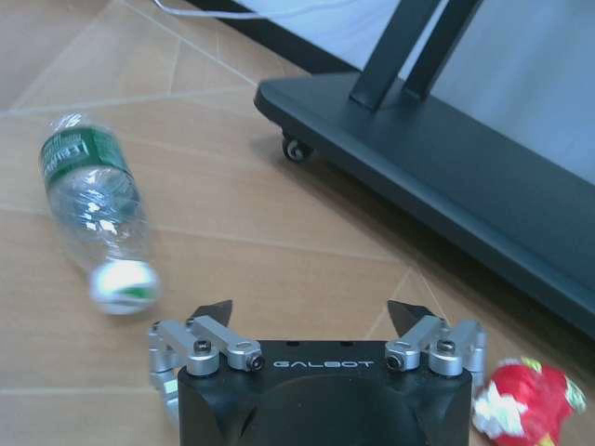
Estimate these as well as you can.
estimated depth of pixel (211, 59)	69 cm
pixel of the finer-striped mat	not found
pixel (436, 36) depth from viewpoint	58 cm
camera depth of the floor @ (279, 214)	39 cm
